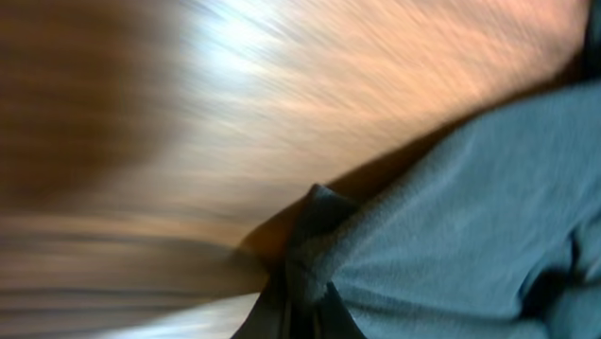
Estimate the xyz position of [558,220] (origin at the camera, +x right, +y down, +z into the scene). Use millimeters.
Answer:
(160, 31, 187)

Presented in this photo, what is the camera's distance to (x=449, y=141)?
0.421 feet

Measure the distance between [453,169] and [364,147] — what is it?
4.8cm

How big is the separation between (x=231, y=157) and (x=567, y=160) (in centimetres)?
19.2

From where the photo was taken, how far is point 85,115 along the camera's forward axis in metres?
0.070

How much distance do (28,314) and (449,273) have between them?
156mm

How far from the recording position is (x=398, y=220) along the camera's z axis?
4.73 inches

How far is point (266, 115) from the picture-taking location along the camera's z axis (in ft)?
0.297

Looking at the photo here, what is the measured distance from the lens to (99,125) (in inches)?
2.81

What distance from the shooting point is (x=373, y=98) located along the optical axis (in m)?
0.106

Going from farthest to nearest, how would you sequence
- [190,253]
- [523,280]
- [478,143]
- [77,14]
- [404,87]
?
[523,280], [478,143], [404,87], [190,253], [77,14]

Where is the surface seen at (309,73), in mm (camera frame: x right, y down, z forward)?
(3, -29, 93)

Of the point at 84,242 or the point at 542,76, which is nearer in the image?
the point at 84,242

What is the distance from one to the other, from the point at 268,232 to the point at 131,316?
47 mm

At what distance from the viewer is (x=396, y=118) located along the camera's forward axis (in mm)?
114

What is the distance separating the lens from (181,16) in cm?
7.2

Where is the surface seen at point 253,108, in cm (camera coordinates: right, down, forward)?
(-1.3, -1.7, 8.8)

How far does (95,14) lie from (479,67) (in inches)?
5.29

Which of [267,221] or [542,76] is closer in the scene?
[267,221]

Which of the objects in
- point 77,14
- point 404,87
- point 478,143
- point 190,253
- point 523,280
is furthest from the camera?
point 523,280

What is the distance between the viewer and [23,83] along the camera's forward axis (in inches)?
2.50

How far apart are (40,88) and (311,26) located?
6.7 centimetres

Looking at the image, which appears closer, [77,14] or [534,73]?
[77,14]
